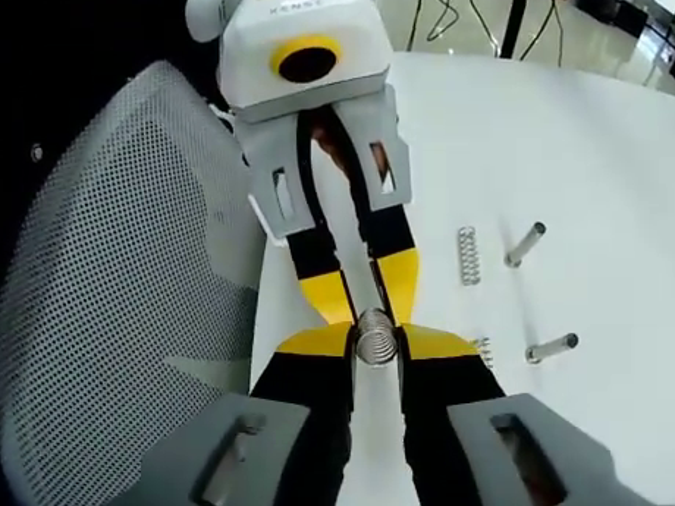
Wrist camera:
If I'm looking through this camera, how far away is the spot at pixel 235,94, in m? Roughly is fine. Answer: Roughly 0.11 m
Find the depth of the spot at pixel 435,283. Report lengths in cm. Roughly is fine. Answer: Roughly 26 cm
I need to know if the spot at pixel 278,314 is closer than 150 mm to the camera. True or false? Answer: False
